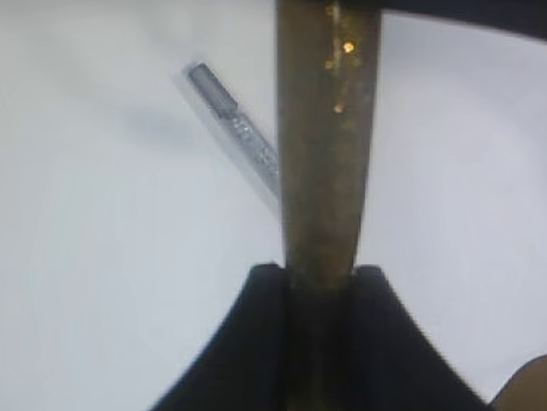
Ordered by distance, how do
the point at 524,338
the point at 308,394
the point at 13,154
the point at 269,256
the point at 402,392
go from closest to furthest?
the point at 402,392 < the point at 308,394 < the point at 13,154 < the point at 269,256 < the point at 524,338

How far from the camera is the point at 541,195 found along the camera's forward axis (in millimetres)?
479

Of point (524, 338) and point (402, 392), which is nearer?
point (402, 392)

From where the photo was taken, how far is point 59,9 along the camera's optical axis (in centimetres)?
40.2

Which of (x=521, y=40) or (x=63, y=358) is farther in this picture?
(x=521, y=40)

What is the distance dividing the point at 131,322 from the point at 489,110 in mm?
262

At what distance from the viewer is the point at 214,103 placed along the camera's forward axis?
1.365 feet

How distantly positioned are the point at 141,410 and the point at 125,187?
0.118m

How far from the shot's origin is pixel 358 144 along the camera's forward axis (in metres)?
0.097

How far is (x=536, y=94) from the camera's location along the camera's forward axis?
0.483m

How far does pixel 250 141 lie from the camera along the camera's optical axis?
42.1 centimetres

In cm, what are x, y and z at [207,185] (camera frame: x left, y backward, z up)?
(3.8, -41.8, 1.2)

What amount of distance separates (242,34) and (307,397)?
342 millimetres

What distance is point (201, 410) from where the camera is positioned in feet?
0.264

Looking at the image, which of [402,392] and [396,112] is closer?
[402,392]

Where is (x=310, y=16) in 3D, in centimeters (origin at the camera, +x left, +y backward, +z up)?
(-0.4, -8.6, 2.3)

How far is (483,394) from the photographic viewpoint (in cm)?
45.9

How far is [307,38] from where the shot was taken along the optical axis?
88mm

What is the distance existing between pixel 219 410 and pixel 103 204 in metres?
0.334

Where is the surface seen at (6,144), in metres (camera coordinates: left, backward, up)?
(0.142, -0.390, 0.033)

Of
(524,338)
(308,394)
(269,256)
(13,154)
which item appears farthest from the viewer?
(524,338)

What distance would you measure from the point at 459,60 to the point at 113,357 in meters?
0.281

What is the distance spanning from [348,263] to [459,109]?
1.257 feet
